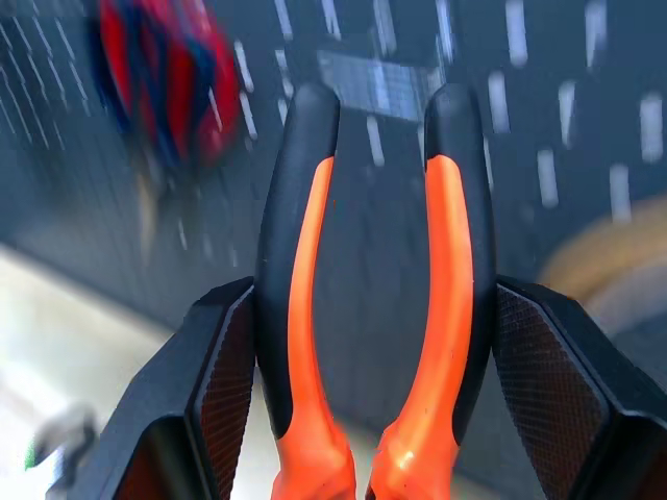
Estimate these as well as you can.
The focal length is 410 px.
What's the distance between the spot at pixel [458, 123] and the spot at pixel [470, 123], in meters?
That's roughly 0.004 m.
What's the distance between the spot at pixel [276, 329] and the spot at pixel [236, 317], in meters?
That's roughly 0.009 m.
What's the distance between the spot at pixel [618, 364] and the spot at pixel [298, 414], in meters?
That's roughly 0.056 m.
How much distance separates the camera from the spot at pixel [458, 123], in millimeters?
Close to 93 mm.
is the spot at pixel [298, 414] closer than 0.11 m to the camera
yes
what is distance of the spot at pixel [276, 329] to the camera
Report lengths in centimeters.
That's 8.3 cm.
